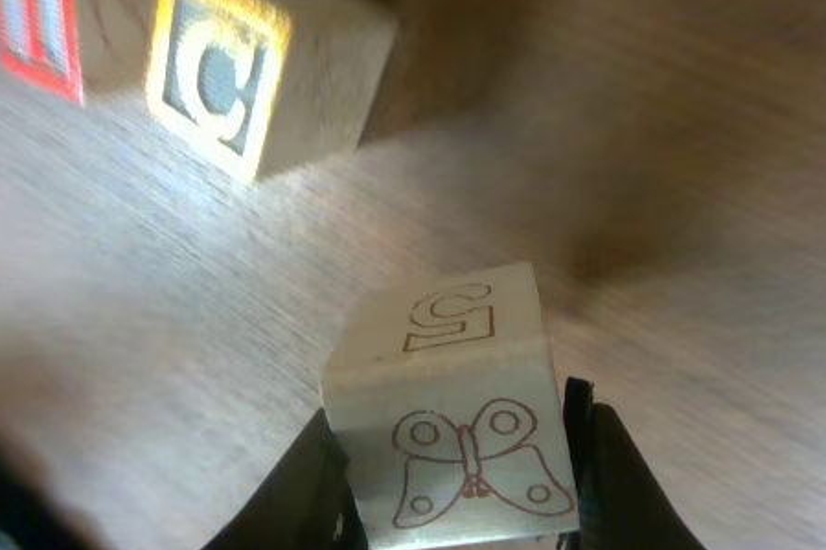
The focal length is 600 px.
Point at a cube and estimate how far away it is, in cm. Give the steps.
Pixel: (438, 376)
Edges: (337, 436), (556, 395)
Size in pixels = √((556 − 337)² + (436 − 395)²) = 223 px
True size ≈ 2.7 cm
Depth = focal length × true size / size in pixels = 600 × 2.7 / 223 = 7.3 cm
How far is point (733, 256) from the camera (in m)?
0.096
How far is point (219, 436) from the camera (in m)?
0.186
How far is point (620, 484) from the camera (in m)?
0.064
